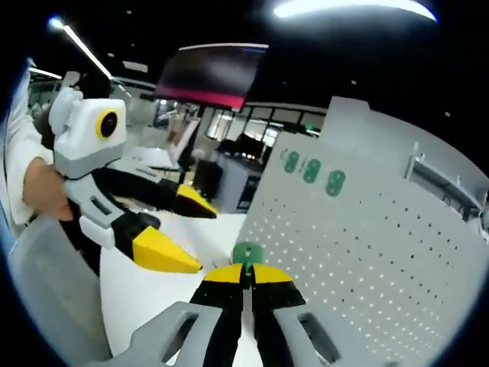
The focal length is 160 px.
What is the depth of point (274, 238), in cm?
32.6
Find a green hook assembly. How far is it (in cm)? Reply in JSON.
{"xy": [247, 253], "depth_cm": 12.4}
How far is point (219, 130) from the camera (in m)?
5.16
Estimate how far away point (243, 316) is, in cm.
26.7
